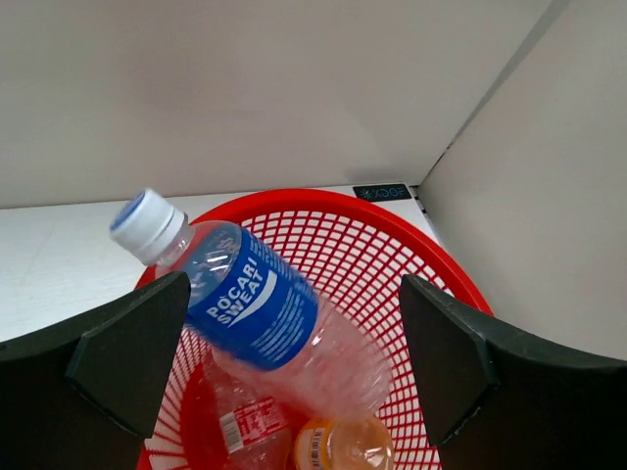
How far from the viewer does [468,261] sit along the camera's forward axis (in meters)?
0.655

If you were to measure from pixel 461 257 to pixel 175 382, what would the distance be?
50.3 centimetres

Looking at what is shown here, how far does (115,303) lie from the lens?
110 mm

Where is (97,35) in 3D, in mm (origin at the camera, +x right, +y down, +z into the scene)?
(-172, -168, 314)

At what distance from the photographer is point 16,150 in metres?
0.392

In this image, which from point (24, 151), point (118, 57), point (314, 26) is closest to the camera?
point (118, 57)

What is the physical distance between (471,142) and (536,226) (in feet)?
0.577

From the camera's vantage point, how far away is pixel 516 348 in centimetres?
7.6

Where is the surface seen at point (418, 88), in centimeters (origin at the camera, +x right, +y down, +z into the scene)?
(14.3, -19.0, 48.5)

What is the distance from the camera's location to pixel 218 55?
0.363 metres

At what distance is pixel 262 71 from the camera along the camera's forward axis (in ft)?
1.294

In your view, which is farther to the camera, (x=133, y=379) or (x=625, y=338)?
(x=625, y=338)

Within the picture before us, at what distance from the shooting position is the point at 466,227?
668mm

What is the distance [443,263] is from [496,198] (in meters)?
0.350

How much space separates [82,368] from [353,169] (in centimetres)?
54.5

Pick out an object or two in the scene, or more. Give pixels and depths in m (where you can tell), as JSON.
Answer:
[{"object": "red label", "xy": [249, 421], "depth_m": 0.365}, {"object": "red mesh bin", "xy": [323, 200]}, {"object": "blue label", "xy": [258, 300]}, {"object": "orange bottle", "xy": [343, 445], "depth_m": 0.300}]

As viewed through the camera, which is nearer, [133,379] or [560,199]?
[133,379]

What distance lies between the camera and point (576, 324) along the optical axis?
522mm
